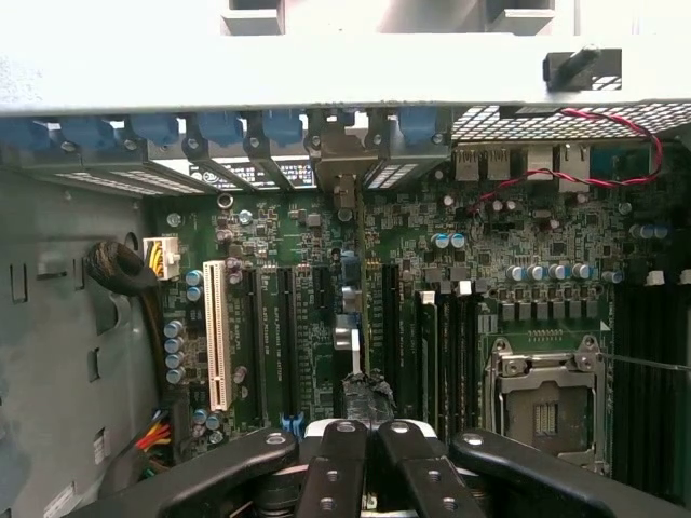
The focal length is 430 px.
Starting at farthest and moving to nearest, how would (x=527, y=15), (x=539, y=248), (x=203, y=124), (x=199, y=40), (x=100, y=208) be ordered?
(x=539, y=248) → (x=527, y=15) → (x=100, y=208) → (x=203, y=124) → (x=199, y=40)

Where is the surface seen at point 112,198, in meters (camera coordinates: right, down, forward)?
(-0.117, -0.033, 0.213)

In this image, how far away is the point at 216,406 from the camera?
0.241m

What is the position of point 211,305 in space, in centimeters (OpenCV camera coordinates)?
(-7.5, 2.4, 23.9)

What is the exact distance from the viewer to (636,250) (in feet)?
0.848

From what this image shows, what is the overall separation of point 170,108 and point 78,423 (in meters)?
0.150

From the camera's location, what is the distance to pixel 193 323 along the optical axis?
0.825 feet

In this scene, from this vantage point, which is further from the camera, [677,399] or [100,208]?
[677,399]

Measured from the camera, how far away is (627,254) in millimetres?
258

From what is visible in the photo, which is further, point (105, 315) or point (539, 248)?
point (539, 248)

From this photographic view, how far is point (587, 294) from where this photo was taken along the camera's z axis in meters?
0.258

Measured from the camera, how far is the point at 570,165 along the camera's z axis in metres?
0.225

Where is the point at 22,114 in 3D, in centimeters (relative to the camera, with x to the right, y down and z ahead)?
(-7.7, -3.6, 10.0)

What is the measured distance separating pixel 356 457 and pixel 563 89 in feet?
0.328

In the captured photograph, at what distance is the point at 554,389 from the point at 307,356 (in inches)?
6.03

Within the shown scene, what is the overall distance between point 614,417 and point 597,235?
115 mm

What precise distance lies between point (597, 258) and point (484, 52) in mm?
204

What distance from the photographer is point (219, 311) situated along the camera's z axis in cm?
23.9

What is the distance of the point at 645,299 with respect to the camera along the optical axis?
258mm

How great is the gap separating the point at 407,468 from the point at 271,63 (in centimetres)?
9.6

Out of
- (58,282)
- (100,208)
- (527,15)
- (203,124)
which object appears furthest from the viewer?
(527,15)

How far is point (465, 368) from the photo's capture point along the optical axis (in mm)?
257

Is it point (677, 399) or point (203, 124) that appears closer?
point (203, 124)
